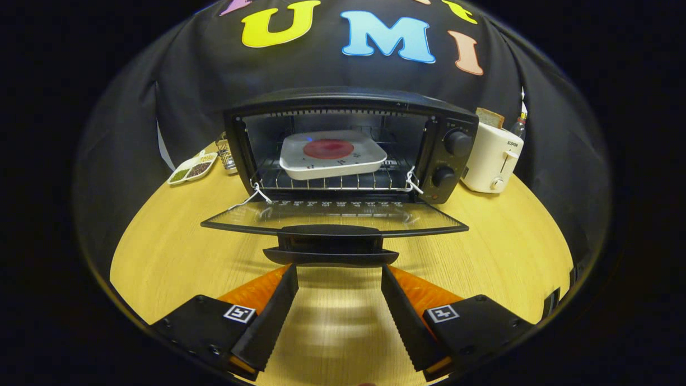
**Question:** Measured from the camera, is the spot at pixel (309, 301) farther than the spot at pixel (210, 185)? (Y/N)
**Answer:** N.

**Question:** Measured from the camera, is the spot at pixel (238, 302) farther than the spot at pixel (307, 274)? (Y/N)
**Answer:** N.

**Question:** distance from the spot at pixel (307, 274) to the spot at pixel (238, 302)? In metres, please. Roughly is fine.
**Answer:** Approx. 0.11 meters.

